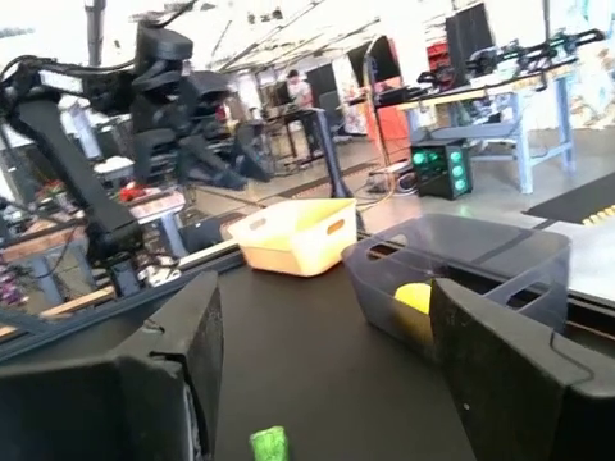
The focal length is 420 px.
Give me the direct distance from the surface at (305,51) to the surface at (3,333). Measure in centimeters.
449.1cm
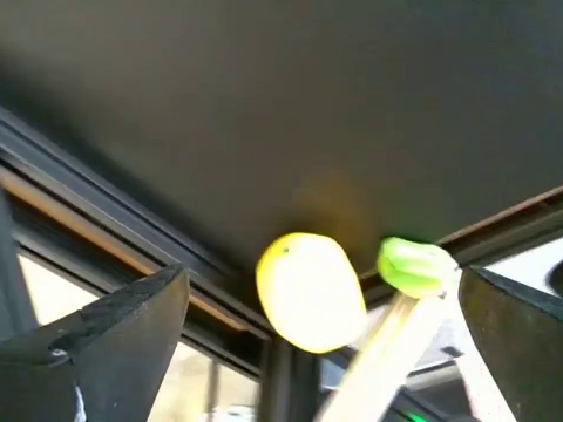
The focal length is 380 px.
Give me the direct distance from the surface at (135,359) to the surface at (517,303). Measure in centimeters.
7.9cm
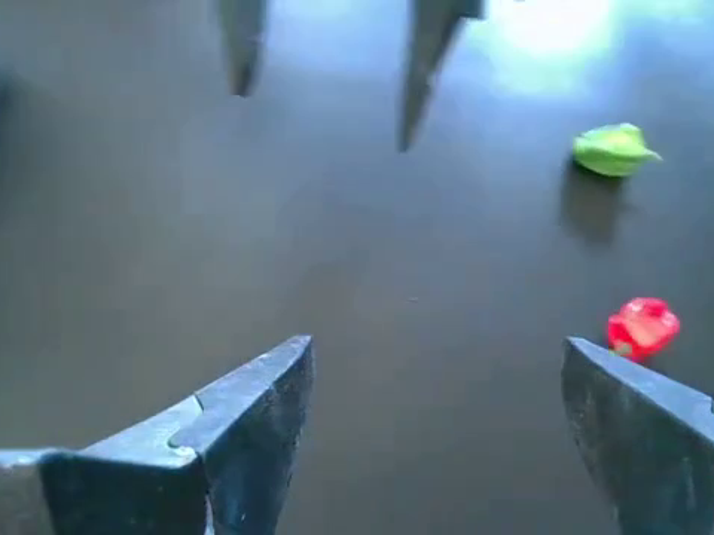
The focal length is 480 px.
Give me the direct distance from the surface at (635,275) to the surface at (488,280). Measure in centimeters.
8.3cm
